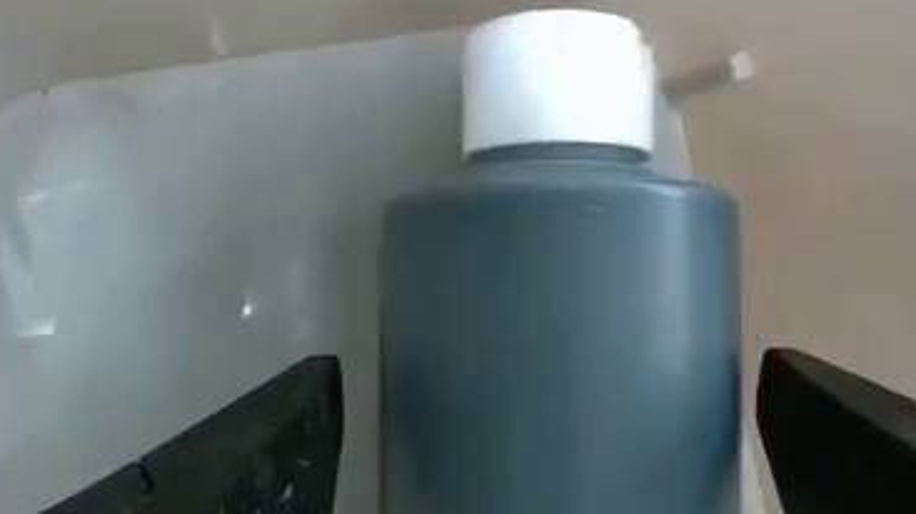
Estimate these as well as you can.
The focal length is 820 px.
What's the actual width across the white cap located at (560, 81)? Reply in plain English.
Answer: A gripper closing on the white cap located at (560, 81) needs an opening of about 1.5 cm.
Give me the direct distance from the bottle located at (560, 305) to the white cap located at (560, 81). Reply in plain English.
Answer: Measured point to point, the bottle located at (560, 305) and the white cap located at (560, 81) are 2.5 cm apart.
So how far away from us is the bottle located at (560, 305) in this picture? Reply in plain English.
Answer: The camera sees the bottle located at (560, 305) at a depth of 8.4 cm.
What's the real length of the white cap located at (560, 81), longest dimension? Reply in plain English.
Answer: The longest visible dimension of the white cap located at (560, 81) is 2.2 cm.
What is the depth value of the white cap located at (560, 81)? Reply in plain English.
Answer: Measured from the camera, the white cap located at (560, 81) is 9.0 cm away.
